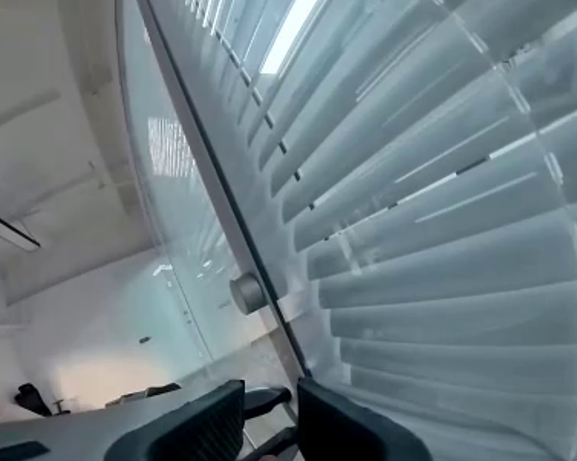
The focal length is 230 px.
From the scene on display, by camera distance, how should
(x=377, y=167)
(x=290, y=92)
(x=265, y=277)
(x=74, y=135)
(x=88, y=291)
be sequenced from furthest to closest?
(x=88, y=291), (x=74, y=135), (x=265, y=277), (x=290, y=92), (x=377, y=167)

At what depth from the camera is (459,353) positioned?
0.272ft

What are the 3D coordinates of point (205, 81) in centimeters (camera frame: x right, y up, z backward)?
(-7.5, 14.2, -19.6)

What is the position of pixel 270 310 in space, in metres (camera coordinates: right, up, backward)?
(-0.014, -0.060, -0.167)

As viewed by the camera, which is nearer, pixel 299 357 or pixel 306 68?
pixel 306 68

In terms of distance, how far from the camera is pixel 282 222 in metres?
0.172

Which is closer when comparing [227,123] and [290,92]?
[290,92]

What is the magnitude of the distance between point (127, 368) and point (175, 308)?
4.446ft

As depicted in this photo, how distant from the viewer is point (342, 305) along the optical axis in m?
0.143

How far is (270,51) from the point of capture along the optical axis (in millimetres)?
131

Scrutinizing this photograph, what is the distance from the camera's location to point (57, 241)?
2718mm

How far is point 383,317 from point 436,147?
0.290 feet

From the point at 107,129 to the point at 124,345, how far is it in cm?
333.3

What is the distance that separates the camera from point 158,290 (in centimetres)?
372.8

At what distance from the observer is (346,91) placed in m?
0.102

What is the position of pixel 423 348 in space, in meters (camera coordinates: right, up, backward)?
(0.070, -0.057, -0.099)

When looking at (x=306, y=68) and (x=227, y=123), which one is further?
(x=227, y=123)

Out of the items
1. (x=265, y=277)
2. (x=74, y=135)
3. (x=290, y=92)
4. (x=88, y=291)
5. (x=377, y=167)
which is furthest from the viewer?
(x=88, y=291)

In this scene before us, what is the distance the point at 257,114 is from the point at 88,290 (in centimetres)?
469.1

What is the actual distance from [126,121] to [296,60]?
5.223ft

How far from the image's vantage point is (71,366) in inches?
96.72

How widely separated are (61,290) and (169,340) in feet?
7.134

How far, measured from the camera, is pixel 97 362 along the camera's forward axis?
2.714 m
